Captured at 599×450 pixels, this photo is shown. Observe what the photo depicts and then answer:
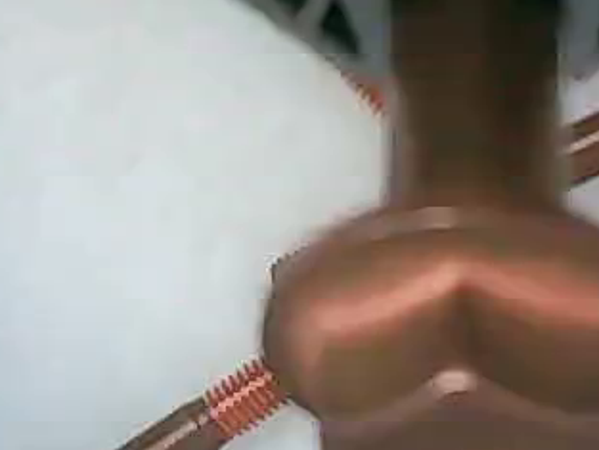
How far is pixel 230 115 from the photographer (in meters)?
0.321

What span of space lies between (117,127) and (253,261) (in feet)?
0.237

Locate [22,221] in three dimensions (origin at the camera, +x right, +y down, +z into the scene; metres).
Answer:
(-0.102, -0.001, 0.313)

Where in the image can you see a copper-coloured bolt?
(473, 334)

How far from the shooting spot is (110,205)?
1.032 feet

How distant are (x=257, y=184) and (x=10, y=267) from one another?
0.312 feet

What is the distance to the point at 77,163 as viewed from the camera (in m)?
0.318

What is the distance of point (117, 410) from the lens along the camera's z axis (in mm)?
300

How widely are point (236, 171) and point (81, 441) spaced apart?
0.111 metres

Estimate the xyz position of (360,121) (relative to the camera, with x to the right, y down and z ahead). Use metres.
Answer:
(0.022, -0.038, 0.320)

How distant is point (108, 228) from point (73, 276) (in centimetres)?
2.1

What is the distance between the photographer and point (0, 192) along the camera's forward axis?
316mm

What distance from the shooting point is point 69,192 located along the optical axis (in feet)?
1.035

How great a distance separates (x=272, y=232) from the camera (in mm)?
312

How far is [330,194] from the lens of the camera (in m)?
0.314
